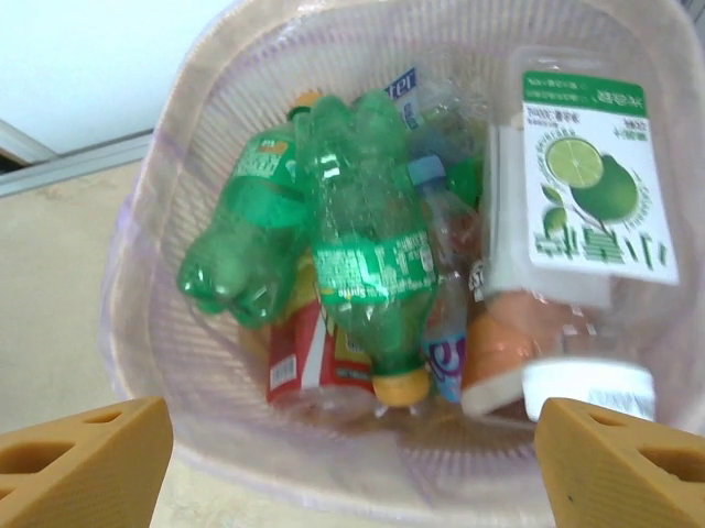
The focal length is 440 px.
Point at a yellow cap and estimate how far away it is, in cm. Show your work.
Location: (408, 389)
Opposite edges: (375, 394), (429, 384)
Size in the image = √((429 − 375)² + (394 − 384)²) = 55 px
True size ≈ 2.9 cm
Depth = focal length × true size ÷ size in the image = 440 × 2.9 ÷ 55 = 23.2 cm
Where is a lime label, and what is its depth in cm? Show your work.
Location: (598, 222)
Opposite edges: (525, 181), (656, 175)
Size in the image = √((656 − 525)² + (181 − 175)²) = 131 px
True size ≈ 5.1 cm
Depth = focal length × true size ÷ size in the image = 440 × 5.1 ÷ 131 = 17.1 cm
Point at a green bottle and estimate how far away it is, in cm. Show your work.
Location: (370, 248)
Opposite edges: (345, 105), (399, 406)
Size in the image = √((399 − 345)² + (406 − 105)²) = 306 px
True size ≈ 15.5 cm
Depth = focal length × true size ÷ size in the image = 440 × 15.5 ÷ 306 = 22.3 cm
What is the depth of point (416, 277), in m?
0.208
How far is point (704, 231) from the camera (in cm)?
14.6
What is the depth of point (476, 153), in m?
0.270
